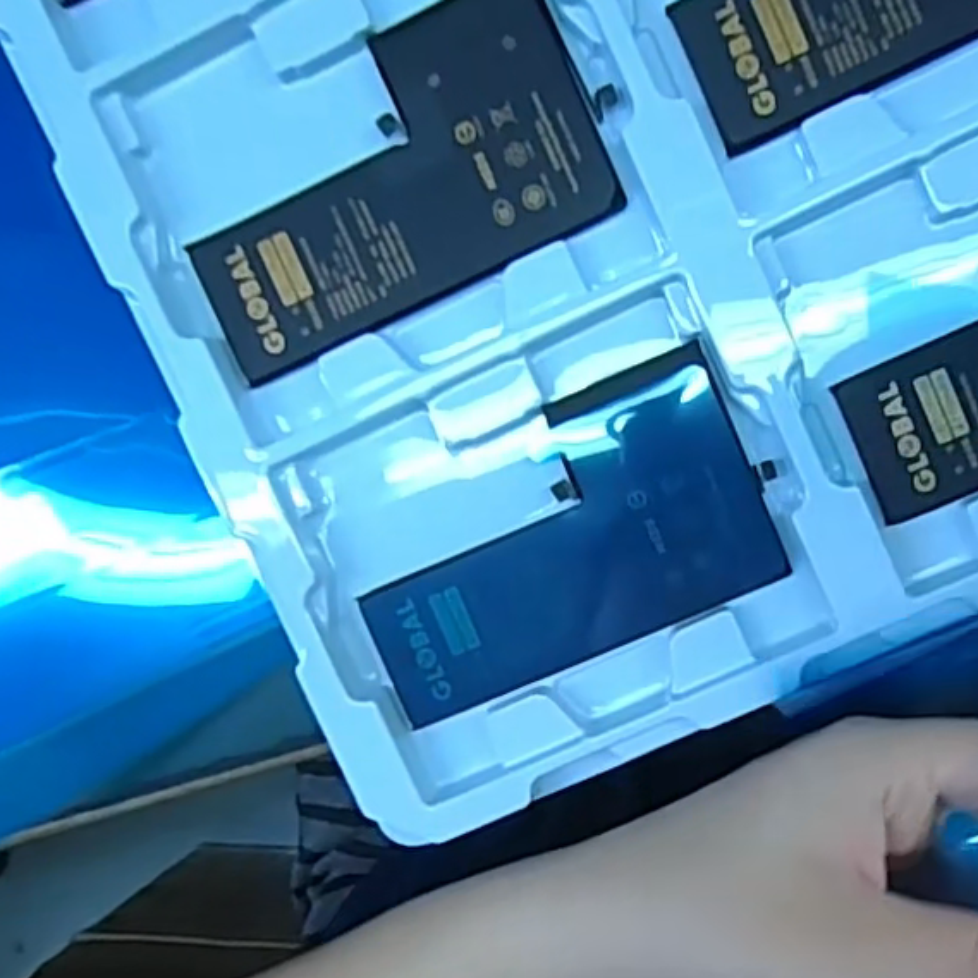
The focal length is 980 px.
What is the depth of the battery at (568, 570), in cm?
25.4
